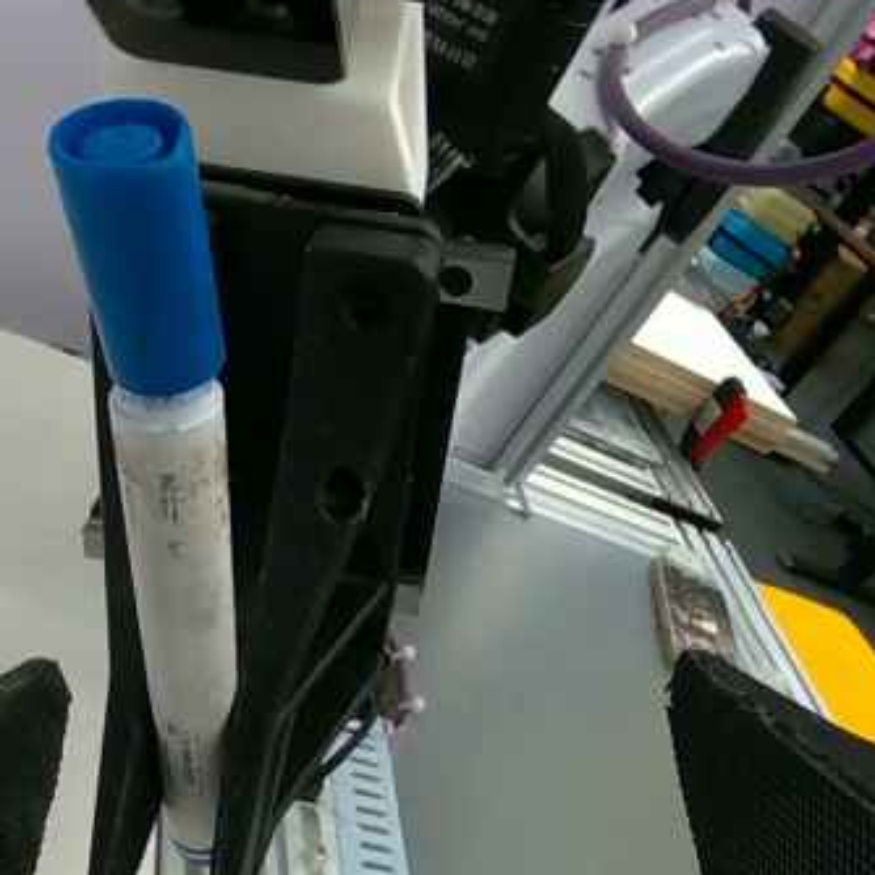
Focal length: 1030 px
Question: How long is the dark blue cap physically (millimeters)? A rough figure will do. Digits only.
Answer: 33

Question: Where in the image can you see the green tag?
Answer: can't see any green tag

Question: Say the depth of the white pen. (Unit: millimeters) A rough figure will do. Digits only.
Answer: 145

